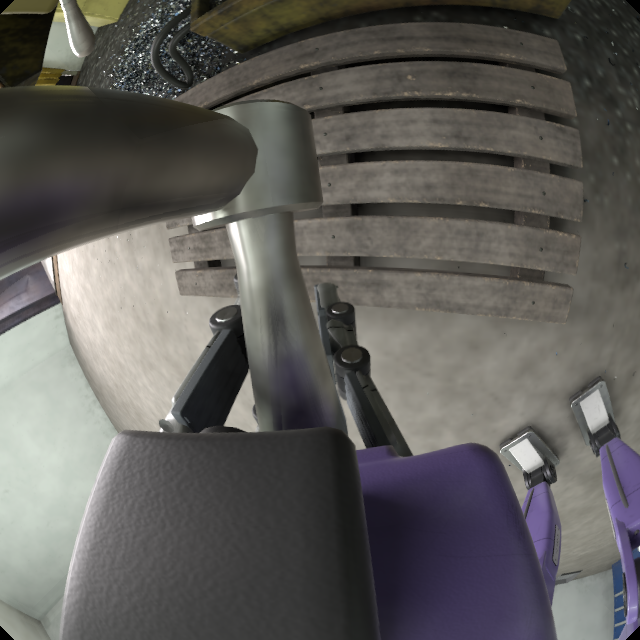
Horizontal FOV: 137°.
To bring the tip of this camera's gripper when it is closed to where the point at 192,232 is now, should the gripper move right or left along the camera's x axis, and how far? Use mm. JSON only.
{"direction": "left", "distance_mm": 277}

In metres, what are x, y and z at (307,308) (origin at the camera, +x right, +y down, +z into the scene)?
(-0.003, -0.003, 0.062)

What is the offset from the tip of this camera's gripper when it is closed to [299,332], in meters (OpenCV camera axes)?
(0.005, 0.005, -0.094)

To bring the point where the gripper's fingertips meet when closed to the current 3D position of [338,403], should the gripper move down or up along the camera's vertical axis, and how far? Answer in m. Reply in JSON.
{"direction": "down", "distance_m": 0.026}

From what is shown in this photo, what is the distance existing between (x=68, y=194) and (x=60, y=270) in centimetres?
208.6

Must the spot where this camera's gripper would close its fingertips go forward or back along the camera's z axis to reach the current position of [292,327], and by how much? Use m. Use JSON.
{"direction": "back", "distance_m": 0.095}

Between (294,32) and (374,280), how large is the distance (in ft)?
1.745

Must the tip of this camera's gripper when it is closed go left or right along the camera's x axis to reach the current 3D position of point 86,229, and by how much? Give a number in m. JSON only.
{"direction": "left", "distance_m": 0.016}

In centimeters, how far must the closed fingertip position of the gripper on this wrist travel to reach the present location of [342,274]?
27.7

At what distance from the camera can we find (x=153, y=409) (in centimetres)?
117.3

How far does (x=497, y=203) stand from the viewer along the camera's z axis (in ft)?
0.935

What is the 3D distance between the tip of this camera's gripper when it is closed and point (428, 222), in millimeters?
278

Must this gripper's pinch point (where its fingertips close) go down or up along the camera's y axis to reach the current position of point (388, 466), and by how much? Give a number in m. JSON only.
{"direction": "down", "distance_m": 0.027}

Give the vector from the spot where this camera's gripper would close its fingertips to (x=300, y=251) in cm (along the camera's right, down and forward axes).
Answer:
(-2.3, -11.1, 27.5)

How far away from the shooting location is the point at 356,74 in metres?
0.272

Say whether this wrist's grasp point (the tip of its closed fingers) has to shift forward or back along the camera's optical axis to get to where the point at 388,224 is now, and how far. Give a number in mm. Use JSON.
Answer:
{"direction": "forward", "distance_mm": 205}

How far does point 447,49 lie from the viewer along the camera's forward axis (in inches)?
8.07

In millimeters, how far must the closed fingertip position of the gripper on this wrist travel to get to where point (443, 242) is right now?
282

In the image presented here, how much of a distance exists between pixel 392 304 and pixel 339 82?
0.361m

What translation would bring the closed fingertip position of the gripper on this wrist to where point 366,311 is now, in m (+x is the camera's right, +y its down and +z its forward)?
(0.098, -0.014, 0.352)
